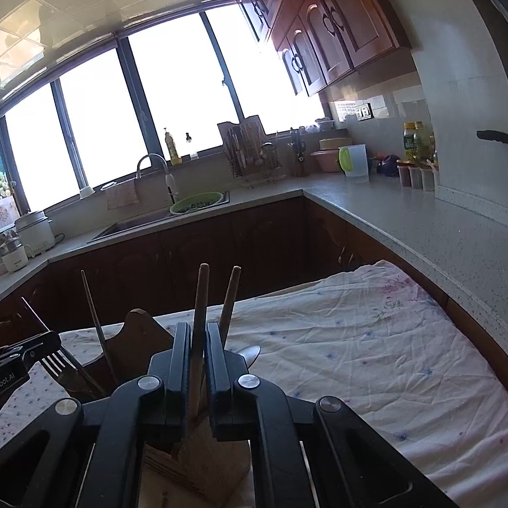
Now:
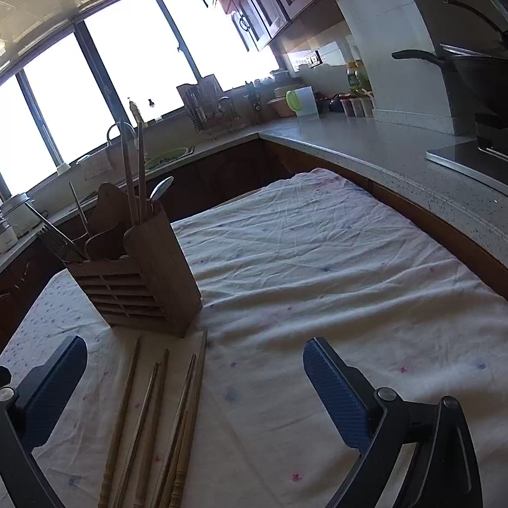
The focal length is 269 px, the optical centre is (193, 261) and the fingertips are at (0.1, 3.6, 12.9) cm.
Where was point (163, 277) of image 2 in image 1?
[217, 465]
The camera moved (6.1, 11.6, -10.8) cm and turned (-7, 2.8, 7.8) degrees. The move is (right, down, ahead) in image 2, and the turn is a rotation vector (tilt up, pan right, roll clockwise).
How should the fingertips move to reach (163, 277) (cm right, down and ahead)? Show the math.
In image 1: (217, 465)
Lens distortion: too large to triangulate
Depth ~ 28.6 cm
Right of the camera = (x - centre x) * depth / focal length = (163 - 193) * 28.6 / 269 = -3.2 cm
Down from the camera = (y - centre y) * depth / focal length = (277 - 261) * 28.6 / 269 = 1.7 cm
Offset = (right, down, depth) - fingertips = (-3.2, 1.7, 28.6) - (0.1, 3.6, 12.9) = (-3.3, -1.9, 15.7) cm
Is that point where the fingertips would close? no
